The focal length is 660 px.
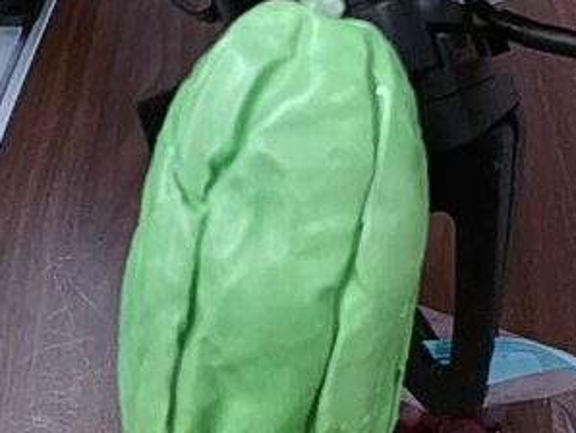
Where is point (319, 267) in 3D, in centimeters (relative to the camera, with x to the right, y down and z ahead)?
(0.3, 0.5, 7.0)

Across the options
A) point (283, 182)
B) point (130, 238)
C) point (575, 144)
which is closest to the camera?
point (283, 182)

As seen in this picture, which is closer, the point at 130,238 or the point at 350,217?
the point at 350,217

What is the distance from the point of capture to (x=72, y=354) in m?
0.34

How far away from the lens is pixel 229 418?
0.07 metres

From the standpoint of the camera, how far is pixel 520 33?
0.14 meters

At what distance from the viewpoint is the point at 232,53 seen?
72mm

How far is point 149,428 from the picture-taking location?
0.07 m

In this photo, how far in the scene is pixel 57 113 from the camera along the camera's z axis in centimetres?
42.0

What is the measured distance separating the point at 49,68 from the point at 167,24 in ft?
0.31

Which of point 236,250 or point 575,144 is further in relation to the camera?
point 575,144

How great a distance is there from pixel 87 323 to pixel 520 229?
0.844 feet

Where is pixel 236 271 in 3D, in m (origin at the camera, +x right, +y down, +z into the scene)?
(-0.005, 0.006, 0.069)

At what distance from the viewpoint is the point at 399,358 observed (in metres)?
0.08

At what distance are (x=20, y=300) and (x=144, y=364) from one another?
0.30 metres

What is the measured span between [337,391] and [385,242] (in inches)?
0.71

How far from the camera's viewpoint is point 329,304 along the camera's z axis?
7.1cm

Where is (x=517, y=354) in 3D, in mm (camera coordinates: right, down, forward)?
(60, 37, 163)

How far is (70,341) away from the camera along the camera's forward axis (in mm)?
338

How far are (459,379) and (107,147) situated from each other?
30.3 centimetres

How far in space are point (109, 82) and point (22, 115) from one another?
0.213ft

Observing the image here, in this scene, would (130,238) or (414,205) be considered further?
(130,238)

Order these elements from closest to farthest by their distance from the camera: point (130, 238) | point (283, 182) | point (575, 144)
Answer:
point (283, 182) < point (130, 238) < point (575, 144)
